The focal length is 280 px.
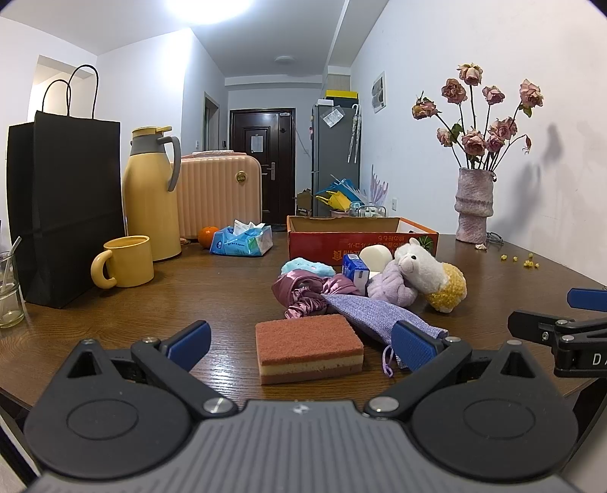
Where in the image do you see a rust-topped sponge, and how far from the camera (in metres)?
(308, 351), 0.247 metres

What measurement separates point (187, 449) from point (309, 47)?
4.18 meters

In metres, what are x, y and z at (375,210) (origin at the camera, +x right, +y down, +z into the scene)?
(0.611, -0.358, 2.310)

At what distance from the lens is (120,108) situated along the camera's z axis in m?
2.46

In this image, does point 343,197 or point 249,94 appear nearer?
point 343,197

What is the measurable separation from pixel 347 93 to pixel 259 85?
208.1 cm

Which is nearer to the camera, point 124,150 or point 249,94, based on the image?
point 124,150

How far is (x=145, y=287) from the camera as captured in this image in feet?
1.49

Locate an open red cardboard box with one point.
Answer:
(360, 237)

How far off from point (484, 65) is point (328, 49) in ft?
10.15

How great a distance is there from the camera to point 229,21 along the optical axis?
2.28 metres

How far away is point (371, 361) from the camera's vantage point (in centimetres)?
27.8

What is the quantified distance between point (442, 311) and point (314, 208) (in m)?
3.14

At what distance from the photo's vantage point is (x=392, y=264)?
399mm

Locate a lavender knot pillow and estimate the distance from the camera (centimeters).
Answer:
(391, 286), 36.3 centimeters

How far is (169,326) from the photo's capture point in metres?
0.33

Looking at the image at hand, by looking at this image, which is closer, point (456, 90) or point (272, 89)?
point (456, 90)

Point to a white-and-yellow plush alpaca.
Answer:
[433, 275]

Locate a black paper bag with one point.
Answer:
[68, 205]

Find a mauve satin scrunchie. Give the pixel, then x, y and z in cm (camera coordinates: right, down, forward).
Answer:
(304, 296), at (0.2, 5.4, 35.3)

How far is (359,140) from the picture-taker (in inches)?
125.12

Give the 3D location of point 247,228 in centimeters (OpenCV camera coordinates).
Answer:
(-13.0, -5.8, 66.6)

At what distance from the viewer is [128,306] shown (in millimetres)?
379
